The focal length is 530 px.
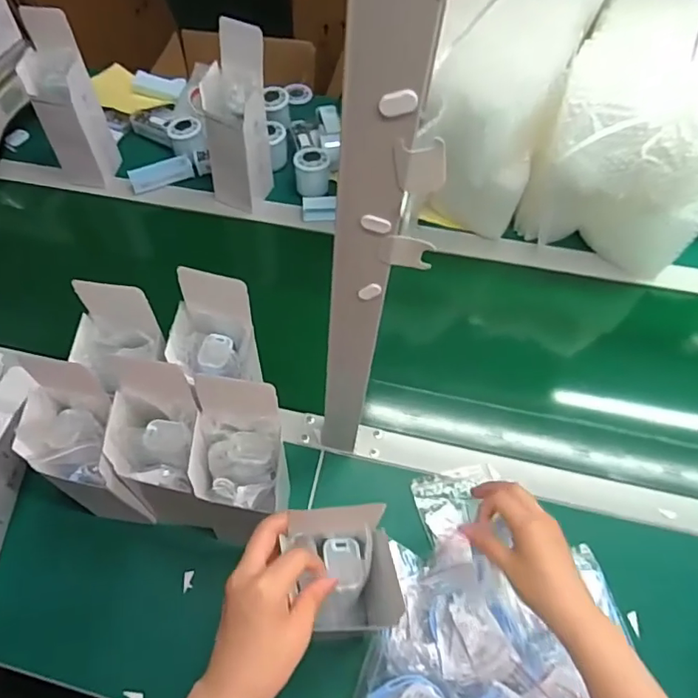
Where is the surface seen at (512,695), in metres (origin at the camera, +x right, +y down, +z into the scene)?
(0.143, 0.308, 0.492)

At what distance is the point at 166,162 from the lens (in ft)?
2.76

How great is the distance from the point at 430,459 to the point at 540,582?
0.732 feet

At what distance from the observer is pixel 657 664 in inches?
21.98

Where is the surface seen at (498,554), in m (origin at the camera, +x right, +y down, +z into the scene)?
(0.123, 0.172, 0.463)

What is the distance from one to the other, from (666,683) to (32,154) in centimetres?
117.5

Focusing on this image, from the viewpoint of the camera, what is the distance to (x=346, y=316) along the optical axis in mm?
403

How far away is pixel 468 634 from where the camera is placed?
505 millimetres

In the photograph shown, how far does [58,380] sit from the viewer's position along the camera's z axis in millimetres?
444

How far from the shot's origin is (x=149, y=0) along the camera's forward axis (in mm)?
2015

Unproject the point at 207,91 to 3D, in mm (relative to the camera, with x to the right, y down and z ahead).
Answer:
(-193, -348, 703)

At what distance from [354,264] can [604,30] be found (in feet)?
1.83

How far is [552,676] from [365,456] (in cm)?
27.4

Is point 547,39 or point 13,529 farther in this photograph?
point 547,39

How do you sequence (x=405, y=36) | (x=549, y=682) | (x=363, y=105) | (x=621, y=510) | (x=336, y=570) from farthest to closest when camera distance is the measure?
(x=621, y=510), (x=549, y=682), (x=336, y=570), (x=363, y=105), (x=405, y=36)

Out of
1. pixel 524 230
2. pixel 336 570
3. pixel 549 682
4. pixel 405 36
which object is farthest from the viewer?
pixel 524 230

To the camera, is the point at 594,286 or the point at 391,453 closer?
the point at 391,453

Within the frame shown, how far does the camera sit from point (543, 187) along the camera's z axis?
29.18 inches

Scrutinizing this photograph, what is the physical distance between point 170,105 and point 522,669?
38.34 inches

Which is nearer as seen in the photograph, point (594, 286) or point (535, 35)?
point (535, 35)

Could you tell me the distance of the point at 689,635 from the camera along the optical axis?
0.56 metres

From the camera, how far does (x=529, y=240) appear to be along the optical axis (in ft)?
2.69

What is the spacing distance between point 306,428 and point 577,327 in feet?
1.71
